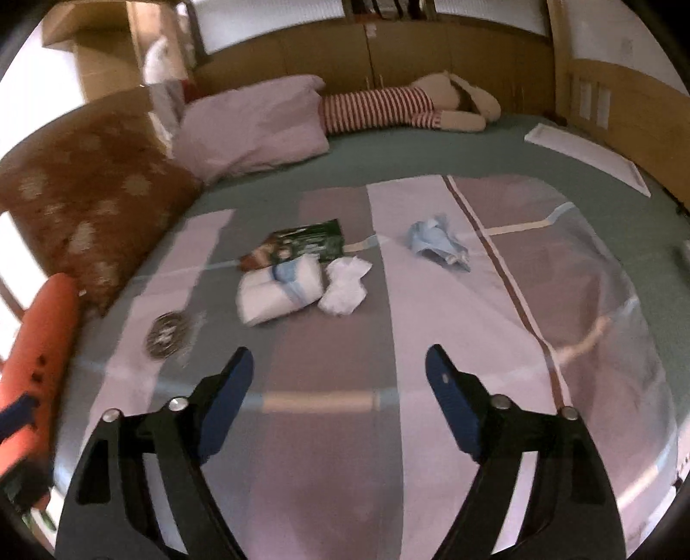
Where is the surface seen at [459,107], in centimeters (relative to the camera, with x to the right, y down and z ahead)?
(40.6, -59.5, 71.0)

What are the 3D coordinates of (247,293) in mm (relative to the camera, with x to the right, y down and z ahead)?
(-100, 14, 270)

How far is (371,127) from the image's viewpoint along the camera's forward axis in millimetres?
789

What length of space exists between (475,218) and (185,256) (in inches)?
19.37

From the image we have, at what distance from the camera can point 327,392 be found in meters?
0.22

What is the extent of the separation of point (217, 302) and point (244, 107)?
705 millimetres

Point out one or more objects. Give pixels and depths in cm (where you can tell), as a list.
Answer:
- paper cup (280, 297): 26.4 cm
- white flat sheet (587, 151)
- crumpled blue scrap (436, 241): 28.0 cm
- green snack wrapper (306, 246): 32.3 cm
- crumpled white tissue (345, 289): 27.3 cm

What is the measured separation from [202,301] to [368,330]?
231 mm

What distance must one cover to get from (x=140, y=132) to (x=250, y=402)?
2.755 feet

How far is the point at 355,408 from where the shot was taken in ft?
0.68

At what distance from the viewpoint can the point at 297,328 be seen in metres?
0.28

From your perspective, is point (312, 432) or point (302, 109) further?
point (302, 109)

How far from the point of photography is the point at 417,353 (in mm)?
231

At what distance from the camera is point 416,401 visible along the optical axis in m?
0.20

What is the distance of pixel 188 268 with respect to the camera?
394 millimetres

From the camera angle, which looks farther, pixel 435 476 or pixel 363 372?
pixel 363 372

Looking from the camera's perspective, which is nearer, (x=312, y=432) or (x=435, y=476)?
(x=435, y=476)

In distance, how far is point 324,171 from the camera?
57.5 cm
